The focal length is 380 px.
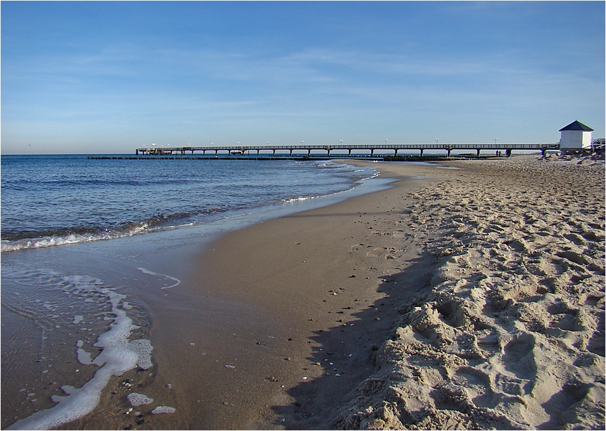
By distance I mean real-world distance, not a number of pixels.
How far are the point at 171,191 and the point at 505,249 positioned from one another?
18297 mm

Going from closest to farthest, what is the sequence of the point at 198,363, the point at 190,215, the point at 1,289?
the point at 198,363
the point at 1,289
the point at 190,215

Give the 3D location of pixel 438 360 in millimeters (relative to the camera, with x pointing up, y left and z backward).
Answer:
(-1066, -998, -2814)

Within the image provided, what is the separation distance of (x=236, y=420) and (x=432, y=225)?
646 cm

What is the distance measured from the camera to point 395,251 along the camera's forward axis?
6.52 metres

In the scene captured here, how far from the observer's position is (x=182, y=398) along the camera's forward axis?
287 centimetres

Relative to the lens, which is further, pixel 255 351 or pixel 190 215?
pixel 190 215

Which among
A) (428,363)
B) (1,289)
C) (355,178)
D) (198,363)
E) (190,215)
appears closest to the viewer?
(428,363)

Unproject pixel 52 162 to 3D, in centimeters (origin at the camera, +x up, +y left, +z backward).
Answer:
(1088, 5133, -7862)

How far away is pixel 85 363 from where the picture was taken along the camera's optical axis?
135 inches

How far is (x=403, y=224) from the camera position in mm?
8656

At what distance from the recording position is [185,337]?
12.7 feet

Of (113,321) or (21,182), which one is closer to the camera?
(113,321)

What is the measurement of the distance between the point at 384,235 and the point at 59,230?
7.88m

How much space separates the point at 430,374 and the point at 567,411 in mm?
784

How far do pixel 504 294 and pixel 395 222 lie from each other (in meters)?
5.18

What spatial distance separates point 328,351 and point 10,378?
2.69 metres

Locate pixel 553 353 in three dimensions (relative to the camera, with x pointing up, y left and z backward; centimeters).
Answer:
(-99, -181, -277)

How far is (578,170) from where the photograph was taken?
21.4 metres

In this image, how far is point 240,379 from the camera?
3.09 metres

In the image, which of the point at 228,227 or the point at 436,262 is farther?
the point at 228,227

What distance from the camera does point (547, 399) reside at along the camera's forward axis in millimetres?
2334

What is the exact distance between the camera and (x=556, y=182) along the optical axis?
15.8 m
